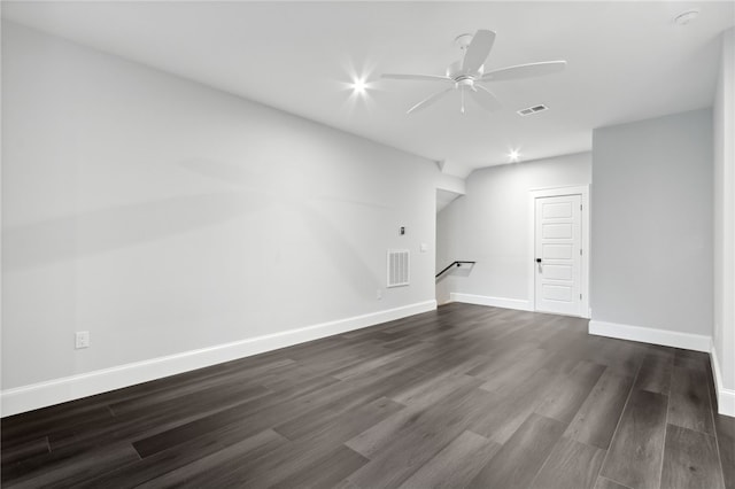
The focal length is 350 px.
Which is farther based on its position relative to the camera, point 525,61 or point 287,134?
point 287,134

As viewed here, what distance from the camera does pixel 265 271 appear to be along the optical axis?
3.87 metres

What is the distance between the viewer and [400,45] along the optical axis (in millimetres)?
2697

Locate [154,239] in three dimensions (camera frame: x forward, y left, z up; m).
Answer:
(3.08, 1.90, 0.05)

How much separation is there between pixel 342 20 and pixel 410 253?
3969mm

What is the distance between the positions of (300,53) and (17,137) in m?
2.13

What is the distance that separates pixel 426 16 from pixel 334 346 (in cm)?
334

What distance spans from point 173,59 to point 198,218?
4.56 feet

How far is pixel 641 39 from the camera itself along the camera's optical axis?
8.52 feet

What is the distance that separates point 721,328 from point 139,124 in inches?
196

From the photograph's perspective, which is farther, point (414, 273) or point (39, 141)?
point (414, 273)

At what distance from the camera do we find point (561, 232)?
5992 mm

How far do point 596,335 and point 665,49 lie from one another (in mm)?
3371

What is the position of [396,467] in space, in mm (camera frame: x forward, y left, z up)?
(1838, -156, -1188)

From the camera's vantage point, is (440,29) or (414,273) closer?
(440,29)

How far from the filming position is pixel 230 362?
3498mm

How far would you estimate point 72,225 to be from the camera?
2.67 m

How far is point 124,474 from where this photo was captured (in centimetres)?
179

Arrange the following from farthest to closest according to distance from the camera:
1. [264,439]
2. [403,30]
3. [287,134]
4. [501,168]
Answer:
[501,168] → [287,134] → [403,30] → [264,439]

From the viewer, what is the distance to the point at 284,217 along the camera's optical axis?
4.05 metres

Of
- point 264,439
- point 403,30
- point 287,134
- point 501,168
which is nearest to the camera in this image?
point 264,439

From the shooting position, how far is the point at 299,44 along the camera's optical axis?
271 centimetres

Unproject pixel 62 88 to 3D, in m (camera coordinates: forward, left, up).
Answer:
(2.64, 2.33, 1.19)
